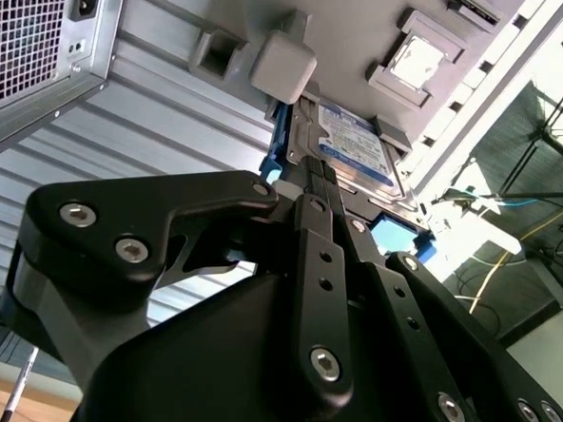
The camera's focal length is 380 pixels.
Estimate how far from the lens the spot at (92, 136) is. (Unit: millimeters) 383 millimeters.
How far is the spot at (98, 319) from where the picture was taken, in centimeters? 7.0 centimeters.
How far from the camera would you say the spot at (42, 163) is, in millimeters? 405 millimeters.
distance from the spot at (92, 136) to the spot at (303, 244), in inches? 14.1 inches.
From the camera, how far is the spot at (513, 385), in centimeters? 8.3 centimeters.
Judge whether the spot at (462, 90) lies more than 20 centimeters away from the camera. Yes.
